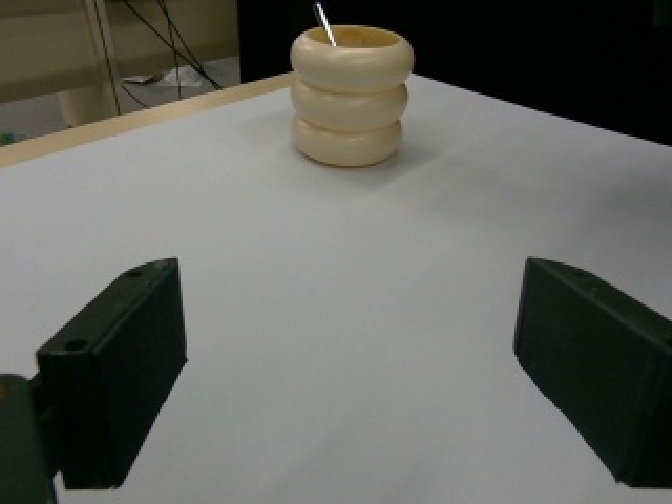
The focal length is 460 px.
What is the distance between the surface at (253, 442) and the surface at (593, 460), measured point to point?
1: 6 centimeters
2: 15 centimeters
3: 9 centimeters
2
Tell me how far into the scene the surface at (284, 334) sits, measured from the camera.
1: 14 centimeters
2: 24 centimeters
2
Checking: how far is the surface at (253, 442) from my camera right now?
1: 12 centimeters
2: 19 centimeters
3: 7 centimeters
2
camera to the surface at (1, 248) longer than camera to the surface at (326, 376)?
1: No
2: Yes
2
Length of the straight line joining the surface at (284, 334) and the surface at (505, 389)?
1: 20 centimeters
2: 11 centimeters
2
